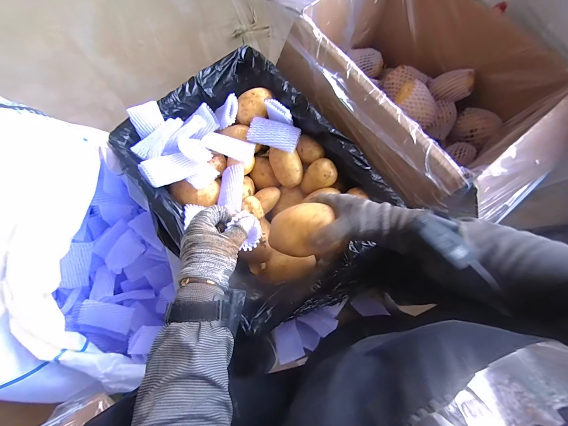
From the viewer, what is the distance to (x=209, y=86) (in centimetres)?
54.0

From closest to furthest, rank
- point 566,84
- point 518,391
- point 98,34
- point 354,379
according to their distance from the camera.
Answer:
1. point 518,391
2. point 354,379
3. point 566,84
4. point 98,34

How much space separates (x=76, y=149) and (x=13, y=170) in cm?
11.8

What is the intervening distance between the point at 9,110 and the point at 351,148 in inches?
30.05

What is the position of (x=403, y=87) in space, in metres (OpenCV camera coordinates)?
(0.264, -0.276, 0.566)

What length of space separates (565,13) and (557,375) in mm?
589

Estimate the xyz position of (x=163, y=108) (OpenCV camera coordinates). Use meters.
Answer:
(-0.243, -0.211, 0.517)

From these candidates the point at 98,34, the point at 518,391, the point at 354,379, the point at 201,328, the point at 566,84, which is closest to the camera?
the point at 518,391

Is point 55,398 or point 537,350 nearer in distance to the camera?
point 537,350

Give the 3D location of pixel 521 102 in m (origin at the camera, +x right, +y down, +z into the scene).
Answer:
(0.472, -0.219, 0.511)

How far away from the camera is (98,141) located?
57.6 centimetres

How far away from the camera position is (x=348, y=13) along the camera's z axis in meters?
0.548

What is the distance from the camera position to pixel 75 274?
575 millimetres

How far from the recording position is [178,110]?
53.4 centimetres

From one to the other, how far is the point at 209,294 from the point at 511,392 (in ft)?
0.882

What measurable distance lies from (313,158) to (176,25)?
2.655 ft

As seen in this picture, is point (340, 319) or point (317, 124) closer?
point (317, 124)

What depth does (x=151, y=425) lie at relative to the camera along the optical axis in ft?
0.759

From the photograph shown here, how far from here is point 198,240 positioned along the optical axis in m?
0.319

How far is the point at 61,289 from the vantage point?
575 mm

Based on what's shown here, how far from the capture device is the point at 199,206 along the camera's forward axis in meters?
0.506

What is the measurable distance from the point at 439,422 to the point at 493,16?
2.138ft

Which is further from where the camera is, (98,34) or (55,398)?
(98,34)
